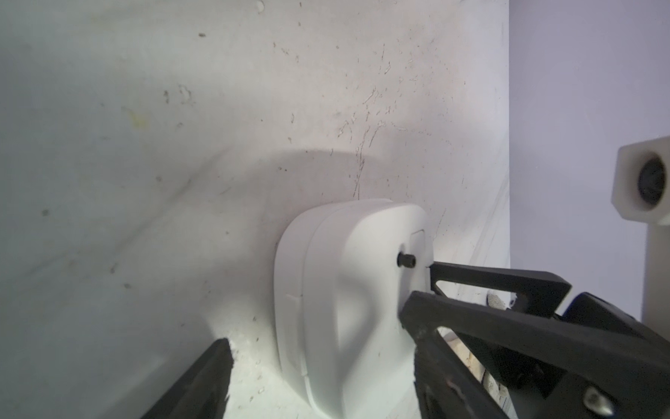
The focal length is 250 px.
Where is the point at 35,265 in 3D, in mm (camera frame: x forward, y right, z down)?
(63, -79, 14)

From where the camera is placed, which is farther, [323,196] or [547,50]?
[547,50]

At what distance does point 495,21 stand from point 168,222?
529 mm

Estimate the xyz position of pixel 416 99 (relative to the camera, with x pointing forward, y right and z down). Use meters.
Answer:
(0.218, 0.069, -0.087)

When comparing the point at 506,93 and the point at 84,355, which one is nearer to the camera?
the point at 84,355

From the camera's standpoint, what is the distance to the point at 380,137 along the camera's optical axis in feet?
0.583

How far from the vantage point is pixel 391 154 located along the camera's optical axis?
0.618 ft

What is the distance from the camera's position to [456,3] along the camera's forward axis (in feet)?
0.931

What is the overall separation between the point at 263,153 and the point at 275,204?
0.022 meters

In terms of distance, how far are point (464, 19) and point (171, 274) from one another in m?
0.378

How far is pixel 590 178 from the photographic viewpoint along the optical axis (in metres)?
0.487

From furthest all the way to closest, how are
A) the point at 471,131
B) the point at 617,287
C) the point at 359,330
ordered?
the point at 617,287 > the point at 471,131 > the point at 359,330

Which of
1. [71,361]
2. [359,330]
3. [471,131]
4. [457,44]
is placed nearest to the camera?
[71,361]

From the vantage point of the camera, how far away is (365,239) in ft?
0.335

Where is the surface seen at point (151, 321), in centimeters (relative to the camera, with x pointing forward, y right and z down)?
(8.3, -6.2, 3.5)

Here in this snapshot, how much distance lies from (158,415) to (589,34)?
0.728m

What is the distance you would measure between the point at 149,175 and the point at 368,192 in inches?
4.75

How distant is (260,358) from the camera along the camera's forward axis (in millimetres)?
113

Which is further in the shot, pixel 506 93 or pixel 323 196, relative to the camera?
pixel 506 93

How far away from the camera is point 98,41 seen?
7.1cm

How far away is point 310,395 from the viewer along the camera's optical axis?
0.341 feet

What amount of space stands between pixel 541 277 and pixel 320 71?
164mm

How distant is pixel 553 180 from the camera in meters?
0.520
